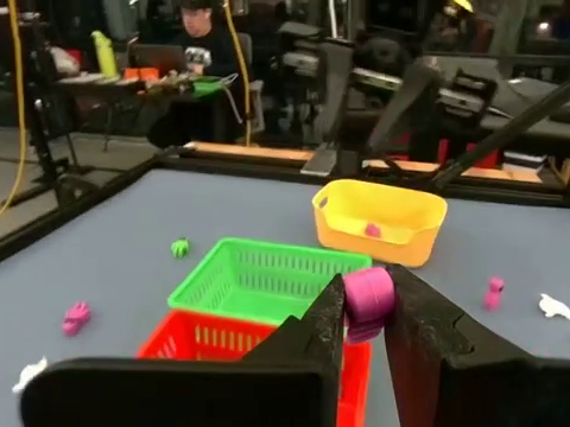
(1) What's the camera's distance to the magenta trinket at (371, 294)? In cm, please.
Solution: Around 9.9 centimetres
(2) please estimate depth for point (77, 339)
In cm, please.
Solution: Around 35.4 centimetres
(3) Q: distance between point (77, 339) and the red basket at (214, 338)? In cm, please.
Solution: Around 14.3 centimetres
(4) Is the red basket at (214, 338) in excess of 20 centimetres from the lens?
Solution: Yes
(5) Range to point (564, 30)? In cm, please.
Solution: Around 291.2 centimetres
(6) How far is point (40, 261) from where the picture was taken? In cm, please.
Solution: Around 46.7 centimetres
(7) Where along the depth axis is point (122, 192), counting from the camera? In cm, please.
Solution: Around 64.4 centimetres
